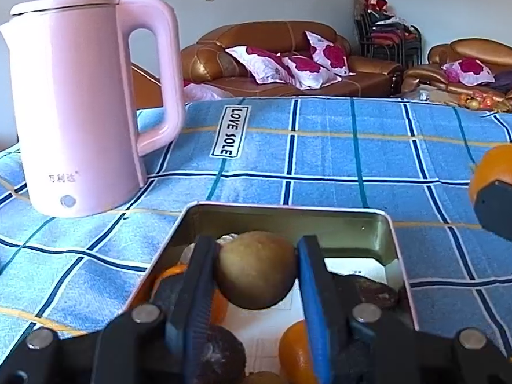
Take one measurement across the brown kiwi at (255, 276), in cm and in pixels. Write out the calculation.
Real size: about 2.6 cm
Edge pixels: (255, 230), (255, 310)
Size in the image = 310 - 230 = 80 px
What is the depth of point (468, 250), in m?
0.258
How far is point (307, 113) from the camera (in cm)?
46.2
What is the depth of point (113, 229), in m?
0.302
